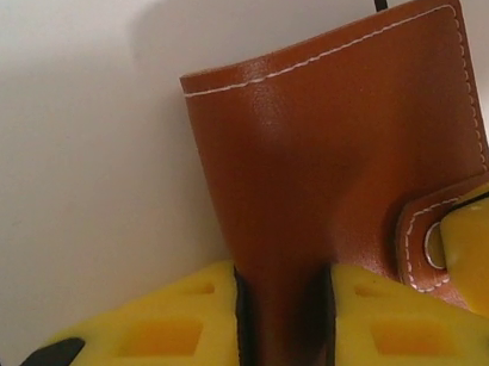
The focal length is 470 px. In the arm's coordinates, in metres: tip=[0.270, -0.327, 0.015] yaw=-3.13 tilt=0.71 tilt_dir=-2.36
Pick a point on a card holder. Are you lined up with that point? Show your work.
Card holder: pixel (344, 149)
Going straight down, the gripper lands at: (288, 287)
Offset right in the image ≈ 0.007 m
Offset up in the image ≈ 0.027 m
Image right, in the arm's axes = (cos(yaw), sin(yaw)) = (cos(-3.13), sin(-3.13)) = (-1.000, -0.012)
Image up, in the arm's axes = (-sin(yaw), cos(yaw)) = (0.012, -1.000)
Move = offset right × image right + offset up × image up = 0.007 × (-1.000, -0.012) + 0.027 × (0.012, -1.000) = (-0.007, -0.027) m
Goal = tip + move = (0.270, -0.327) + (-0.007, -0.027) = (0.263, -0.354) m
Distance to move = √((-0.007)² + (-0.027)²) = 0.028 m
Lined up (within 0.02 m)? 0.028 ≥ 0.02, so no
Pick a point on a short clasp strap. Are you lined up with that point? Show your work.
Short clasp strap: pixel (427, 239)
Going straight down, the gripper lands at: (288, 287)
Offset right in the image ≈ 0.029 m
Offset up in the image ≈ 0.008 m
Image right, in the arm's axes = (cos(yaw), sin(yaw)) = (cos(-3.13), sin(-3.13)) = (-1.000, -0.012)
Image up, in the arm's axes = (-sin(yaw), cos(yaw)) = (0.012, -1.000)
Move = offset right × image right + offset up × image up = 0.029 × (-1.000, -0.012) + 0.008 × (0.012, -1.000) = (-0.029, -0.008) m
Goal = tip + move = (0.270, -0.327) + (-0.029, -0.008) = (0.241, -0.335) m
Distance to move = √((-0.029)² + (-0.008)²) = 0.030 m
Lined up (within 0.02 m)? 0.030 ≥ 0.02, so no
